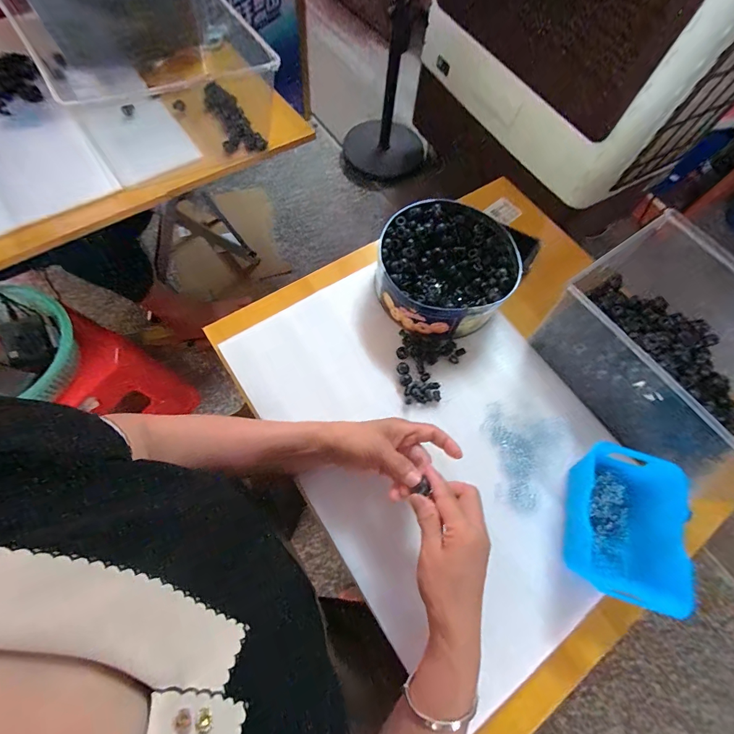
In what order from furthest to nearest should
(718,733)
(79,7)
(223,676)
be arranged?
(718,733) > (79,7) > (223,676)

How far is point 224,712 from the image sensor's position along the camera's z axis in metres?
0.19

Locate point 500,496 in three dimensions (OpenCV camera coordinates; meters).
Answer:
(0.163, 0.158, 0.441)

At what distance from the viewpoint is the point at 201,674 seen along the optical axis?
19.4cm

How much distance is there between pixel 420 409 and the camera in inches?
18.81

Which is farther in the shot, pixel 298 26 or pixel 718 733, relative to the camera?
pixel 298 26

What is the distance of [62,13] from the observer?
0.67 metres

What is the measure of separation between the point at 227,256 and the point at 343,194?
0.52m

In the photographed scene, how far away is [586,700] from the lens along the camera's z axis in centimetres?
77.8

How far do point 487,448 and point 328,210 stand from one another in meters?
1.17

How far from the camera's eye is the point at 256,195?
1342mm

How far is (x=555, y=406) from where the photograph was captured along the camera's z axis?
0.49m

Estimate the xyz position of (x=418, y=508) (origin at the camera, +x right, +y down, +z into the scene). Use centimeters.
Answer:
(5.0, 13.7, 35.0)

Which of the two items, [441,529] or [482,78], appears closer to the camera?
[441,529]

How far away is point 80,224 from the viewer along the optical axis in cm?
58.1

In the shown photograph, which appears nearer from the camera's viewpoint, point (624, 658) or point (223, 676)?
point (223, 676)

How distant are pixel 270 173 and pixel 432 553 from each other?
1.46 m

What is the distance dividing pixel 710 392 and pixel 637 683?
75.9cm

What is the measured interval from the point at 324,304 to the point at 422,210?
0.650ft

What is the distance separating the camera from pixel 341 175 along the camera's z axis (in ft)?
4.63

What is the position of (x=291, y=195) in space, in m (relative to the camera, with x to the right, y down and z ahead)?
(-0.289, -0.655, 1.377)

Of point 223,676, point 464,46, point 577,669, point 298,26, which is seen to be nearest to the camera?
point 223,676

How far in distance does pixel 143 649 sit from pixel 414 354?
0.40 metres
